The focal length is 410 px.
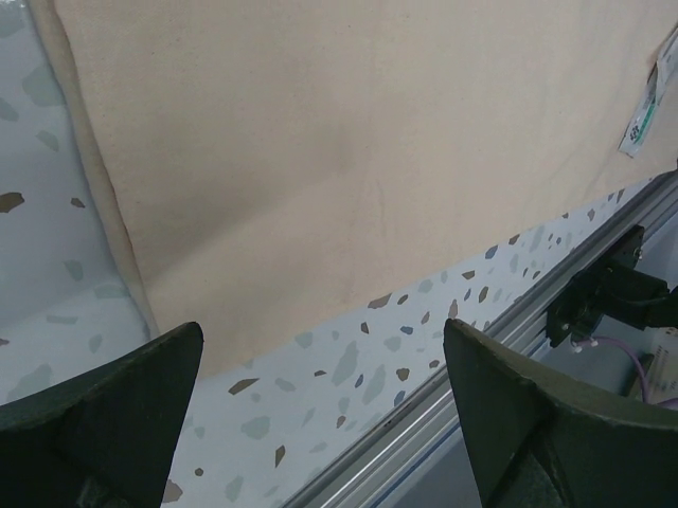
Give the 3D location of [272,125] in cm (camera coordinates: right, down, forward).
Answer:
(-3.3, -5.9, 18.5)

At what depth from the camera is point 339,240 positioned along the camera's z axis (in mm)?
234

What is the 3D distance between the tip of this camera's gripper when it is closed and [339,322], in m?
0.120

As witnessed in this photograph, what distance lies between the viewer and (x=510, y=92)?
0.910 feet

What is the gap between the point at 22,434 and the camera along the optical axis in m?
0.064

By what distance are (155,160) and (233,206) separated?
39 mm

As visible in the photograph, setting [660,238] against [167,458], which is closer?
[167,458]

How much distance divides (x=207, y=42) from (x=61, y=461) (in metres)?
0.145

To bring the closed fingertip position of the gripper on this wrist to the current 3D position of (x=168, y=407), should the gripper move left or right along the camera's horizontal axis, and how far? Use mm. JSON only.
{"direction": "left", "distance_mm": 43}

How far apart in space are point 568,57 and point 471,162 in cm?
11.7

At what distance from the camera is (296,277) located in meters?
0.225

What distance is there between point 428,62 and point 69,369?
0.232m

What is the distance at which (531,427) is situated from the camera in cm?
8.3

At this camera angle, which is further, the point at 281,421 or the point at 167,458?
the point at 281,421

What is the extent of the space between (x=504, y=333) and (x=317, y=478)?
231mm

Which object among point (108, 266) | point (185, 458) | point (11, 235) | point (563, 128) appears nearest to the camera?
point (11, 235)

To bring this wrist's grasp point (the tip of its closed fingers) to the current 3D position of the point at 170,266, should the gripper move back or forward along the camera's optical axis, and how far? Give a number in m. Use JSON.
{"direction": "forward", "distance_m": 0.031}

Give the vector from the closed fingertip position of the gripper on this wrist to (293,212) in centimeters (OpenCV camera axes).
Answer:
(-1.8, -4.7, 6.1)

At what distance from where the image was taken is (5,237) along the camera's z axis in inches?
5.75

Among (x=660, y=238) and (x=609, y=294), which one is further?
(x=660, y=238)

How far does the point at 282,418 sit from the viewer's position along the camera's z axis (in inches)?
10.57

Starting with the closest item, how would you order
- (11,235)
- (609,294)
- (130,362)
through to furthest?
1. (130,362)
2. (11,235)
3. (609,294)

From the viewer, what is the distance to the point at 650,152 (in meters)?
0.466

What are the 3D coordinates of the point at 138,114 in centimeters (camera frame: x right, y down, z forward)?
(-7.6, -5.3, 15.1)

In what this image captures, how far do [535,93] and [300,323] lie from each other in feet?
0.763

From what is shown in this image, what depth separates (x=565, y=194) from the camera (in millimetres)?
375

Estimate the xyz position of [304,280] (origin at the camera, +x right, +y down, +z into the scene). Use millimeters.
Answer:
(-23, 13, 230)
